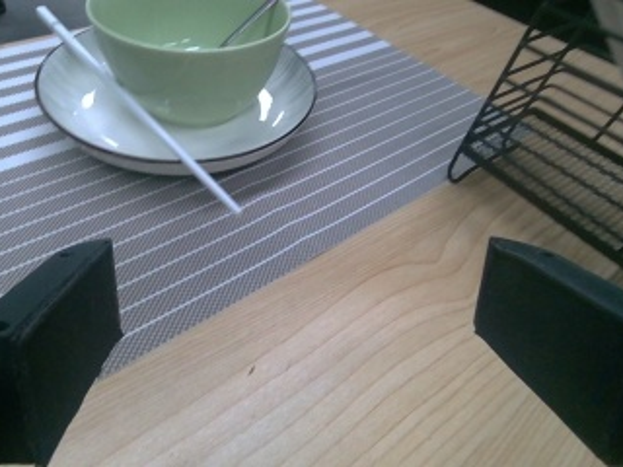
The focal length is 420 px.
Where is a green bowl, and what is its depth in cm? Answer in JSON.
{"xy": [195, 82], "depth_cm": 23.3}
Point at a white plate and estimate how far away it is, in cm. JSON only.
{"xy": [86, 109], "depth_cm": 28.2}
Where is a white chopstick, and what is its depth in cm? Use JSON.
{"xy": [80, 53], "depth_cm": 27.8}
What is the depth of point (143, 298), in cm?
20.6
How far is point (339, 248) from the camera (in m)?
0.23
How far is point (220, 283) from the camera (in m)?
0.21
